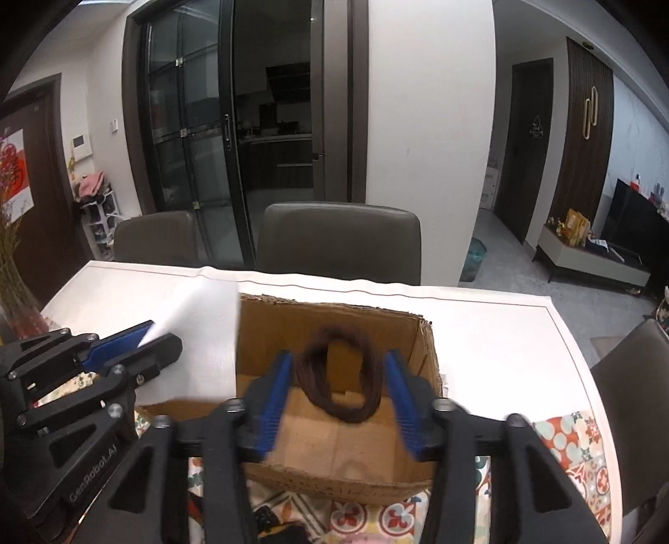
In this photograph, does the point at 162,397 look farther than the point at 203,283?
No

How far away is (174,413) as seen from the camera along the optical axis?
0.615ft

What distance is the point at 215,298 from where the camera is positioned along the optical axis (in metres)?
0.15

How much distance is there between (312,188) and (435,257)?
2235 millimetres

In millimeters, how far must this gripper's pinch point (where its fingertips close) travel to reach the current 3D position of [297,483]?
99

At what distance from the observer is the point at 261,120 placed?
2889 mm

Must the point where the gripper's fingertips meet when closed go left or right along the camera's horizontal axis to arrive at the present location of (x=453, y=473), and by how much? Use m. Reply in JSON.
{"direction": "right", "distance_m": 0.029}

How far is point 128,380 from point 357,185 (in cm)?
123.9

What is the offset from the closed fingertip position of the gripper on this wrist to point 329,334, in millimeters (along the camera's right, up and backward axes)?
(-6, 12, -5)

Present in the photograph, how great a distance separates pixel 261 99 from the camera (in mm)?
2631

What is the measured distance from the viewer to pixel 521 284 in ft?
5.51

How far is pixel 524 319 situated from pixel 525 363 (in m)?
0.12

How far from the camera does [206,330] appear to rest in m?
0.14

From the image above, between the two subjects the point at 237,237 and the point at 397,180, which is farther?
the point at 237,237

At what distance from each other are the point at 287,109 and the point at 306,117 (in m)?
0.31

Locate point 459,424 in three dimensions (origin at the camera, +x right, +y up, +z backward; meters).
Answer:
(0.038, -0.043, -0.067)

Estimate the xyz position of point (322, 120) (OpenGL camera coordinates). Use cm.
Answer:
(-9.0, 91.8, -119.4)

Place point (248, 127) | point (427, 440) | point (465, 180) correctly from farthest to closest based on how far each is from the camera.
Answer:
point (248, 127) > point (465, 180) > point (427, 440)

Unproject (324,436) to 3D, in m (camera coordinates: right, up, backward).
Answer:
(-0.016, -0.169, -0.261)

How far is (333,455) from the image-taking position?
0.24 meters

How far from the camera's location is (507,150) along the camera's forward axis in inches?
93.02

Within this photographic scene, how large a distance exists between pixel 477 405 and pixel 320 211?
1.556 feet

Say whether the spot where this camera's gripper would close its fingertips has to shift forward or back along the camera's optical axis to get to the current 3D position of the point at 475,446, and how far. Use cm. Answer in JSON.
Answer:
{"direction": "back", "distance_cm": 7.2}

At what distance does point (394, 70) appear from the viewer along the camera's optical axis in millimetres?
803

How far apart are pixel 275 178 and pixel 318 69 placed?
220.0 centimetres

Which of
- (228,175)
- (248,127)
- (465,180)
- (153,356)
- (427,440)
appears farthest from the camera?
(248,127)

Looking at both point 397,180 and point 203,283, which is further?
point 397,180
